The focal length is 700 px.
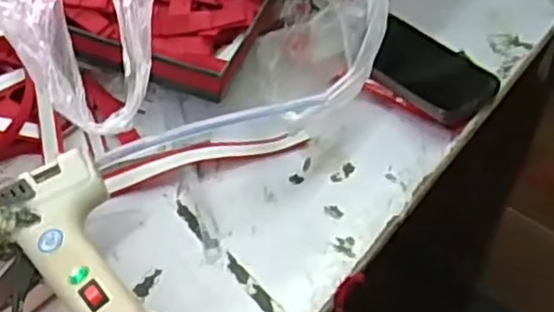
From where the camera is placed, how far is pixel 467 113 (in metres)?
0.531

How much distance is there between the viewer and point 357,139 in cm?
51.8

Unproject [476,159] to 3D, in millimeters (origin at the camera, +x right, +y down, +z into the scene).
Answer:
(203, 4, 792)

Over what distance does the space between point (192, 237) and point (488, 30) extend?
31.6cm

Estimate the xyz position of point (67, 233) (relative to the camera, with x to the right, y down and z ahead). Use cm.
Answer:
(-11.2, 4.2, 36.3)

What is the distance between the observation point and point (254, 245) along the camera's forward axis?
451 millimetres

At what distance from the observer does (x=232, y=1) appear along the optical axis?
51.5 cm

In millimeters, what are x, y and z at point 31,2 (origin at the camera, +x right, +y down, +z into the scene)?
(-155, -97, 420)

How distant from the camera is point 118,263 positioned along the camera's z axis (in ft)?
1.395

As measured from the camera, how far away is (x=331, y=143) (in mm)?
513

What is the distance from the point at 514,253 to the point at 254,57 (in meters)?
0.543

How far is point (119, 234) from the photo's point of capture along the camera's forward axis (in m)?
0.438

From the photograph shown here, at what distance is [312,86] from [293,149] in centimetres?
4.6

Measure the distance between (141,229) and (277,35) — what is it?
0.579 ft

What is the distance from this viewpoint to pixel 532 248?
0.899 meters

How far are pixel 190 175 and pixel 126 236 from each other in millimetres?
62

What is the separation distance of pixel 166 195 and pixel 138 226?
0.030 metres

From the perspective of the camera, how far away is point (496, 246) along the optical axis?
3.058ft
